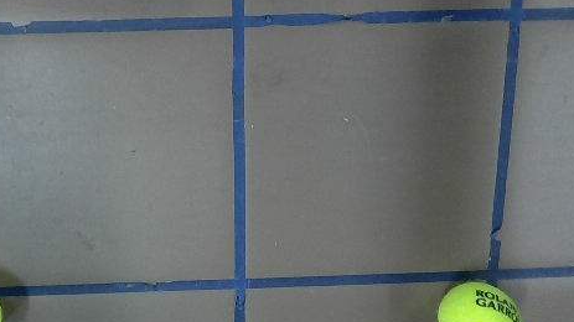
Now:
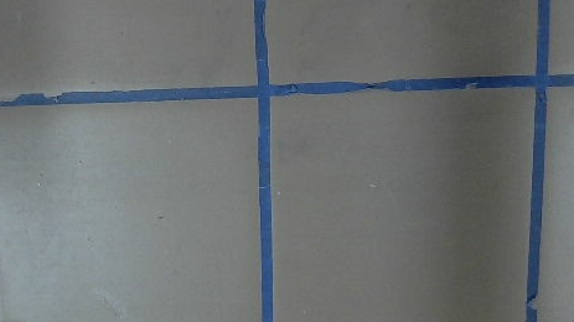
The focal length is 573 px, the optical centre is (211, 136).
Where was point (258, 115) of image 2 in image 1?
[232, 47]
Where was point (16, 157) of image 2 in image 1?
out of view
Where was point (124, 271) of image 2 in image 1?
[97, 205]
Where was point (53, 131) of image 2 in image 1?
[22, 62]
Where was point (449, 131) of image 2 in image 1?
[423, 65]
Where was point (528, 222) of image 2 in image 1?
[496, 156]
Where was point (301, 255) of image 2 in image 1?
[274, 188]
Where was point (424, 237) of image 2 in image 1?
[395, 170]
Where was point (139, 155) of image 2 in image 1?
[111, 87]
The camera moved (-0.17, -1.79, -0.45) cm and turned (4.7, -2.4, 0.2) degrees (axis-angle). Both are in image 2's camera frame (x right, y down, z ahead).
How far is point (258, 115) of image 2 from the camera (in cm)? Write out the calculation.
In image 1: (232, 47)
Lens distortion: small
With the camera's turn undone = (232, 47) rotated by (-4.7, 2.4, -0.2) degrees = (256, 94)
Parallax in y = 94 - 115 = -21 px
Pixels from centre = 94 - 136 = -42 px
Depth = (focal length * move down - pixels from centre * move ahead) / parallax = (573 * (-1.79) - (-42) * (-0.45)) / (-21) = (-1025.67 - 18.9) / (-21) = -1044.57 / (-21) = 49.7 cm
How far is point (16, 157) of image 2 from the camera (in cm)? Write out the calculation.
In image 1: out of view, so can't triangulate
Depth: about 50.9 cm
